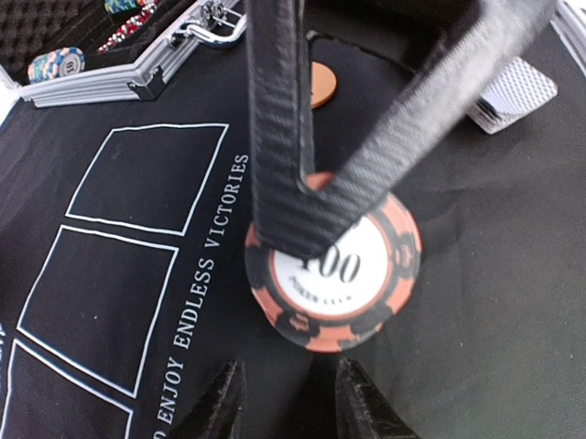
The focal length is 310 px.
Which way in the onboard image, up or down, gets the tool pointing at the case near (x=133, y=72)?
A. down
B. up
B

Tell me the along-axis distance from the gripper's tips to the case near (x=133, y=72).
A. 13.6 cm
B. 9.5 cm
A

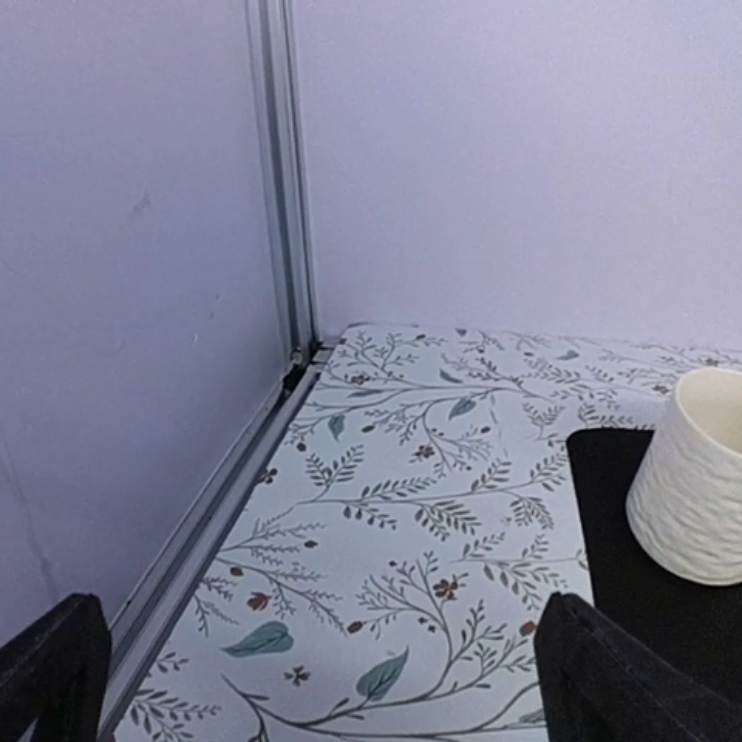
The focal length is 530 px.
Tell me the along-axis distance from the gripper's tips to the cream mug near (x=722, y=475).
A. 9.1 cm
B. 4.3 cm
A

